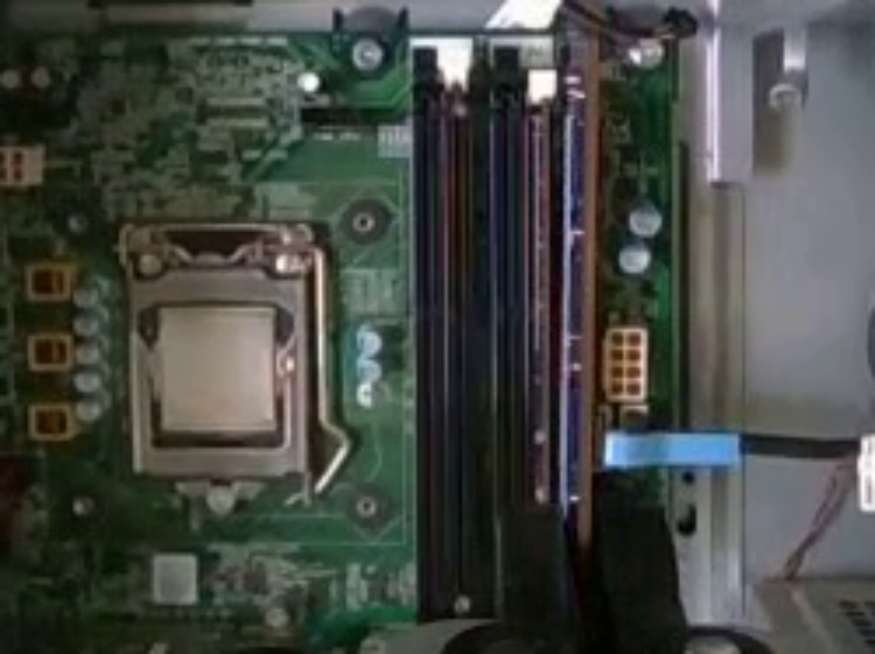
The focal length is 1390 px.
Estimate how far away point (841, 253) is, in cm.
37.7
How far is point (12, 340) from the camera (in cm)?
36.5
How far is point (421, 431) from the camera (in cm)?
35.8
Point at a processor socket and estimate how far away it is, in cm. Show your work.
Location: (229, 299)
Endpoints: (225, 226), (241, 477)
Apparent span = √((241 - 225)² + (477 - 226)²) = 252 px
Actual span ≈ 6.6 cm
Distance from the camera = focal length × actual span / apparent span = 1390 × 6.6 / 252 = 36.4 cm
